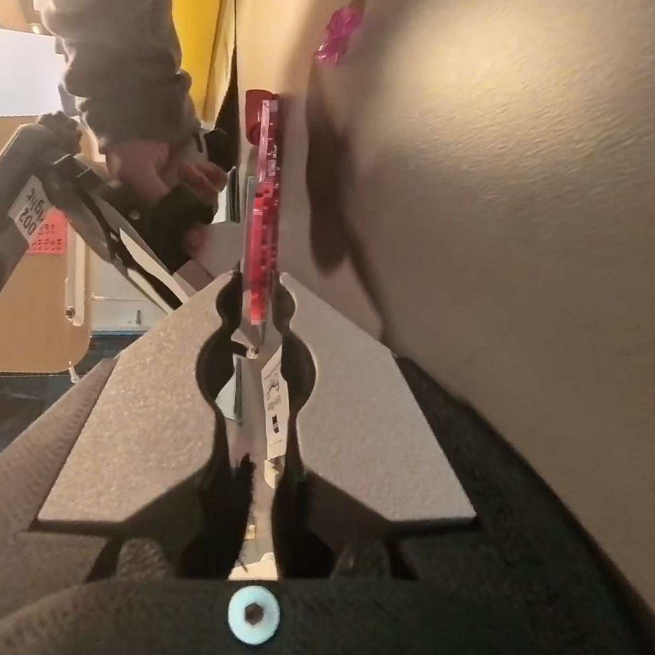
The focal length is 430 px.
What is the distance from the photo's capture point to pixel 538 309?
78mm

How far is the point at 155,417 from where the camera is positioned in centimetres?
7.7

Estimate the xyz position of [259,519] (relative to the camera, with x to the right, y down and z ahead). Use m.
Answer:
(-0.043, 0.115, 0.256)

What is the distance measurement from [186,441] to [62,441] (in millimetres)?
22

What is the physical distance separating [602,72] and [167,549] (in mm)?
97

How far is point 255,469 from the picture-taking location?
268 millimetres

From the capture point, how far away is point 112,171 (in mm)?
239

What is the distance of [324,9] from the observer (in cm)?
16.7

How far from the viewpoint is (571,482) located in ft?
0.24

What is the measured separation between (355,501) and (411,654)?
0.070 ft

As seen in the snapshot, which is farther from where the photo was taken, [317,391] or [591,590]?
[317,391]

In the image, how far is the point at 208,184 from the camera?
276 millimetres

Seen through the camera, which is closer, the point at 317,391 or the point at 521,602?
the point at 521,602

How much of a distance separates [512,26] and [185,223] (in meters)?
0.20

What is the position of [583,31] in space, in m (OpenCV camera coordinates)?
(0.037, -0.044, 0.071)

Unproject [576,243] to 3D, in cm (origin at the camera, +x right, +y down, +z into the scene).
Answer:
(3.6, -1.3, 7.2)

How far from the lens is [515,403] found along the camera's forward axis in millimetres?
83

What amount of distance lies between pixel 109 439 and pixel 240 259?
19.2cm

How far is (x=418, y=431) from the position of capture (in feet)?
0.27

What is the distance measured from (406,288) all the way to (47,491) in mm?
89
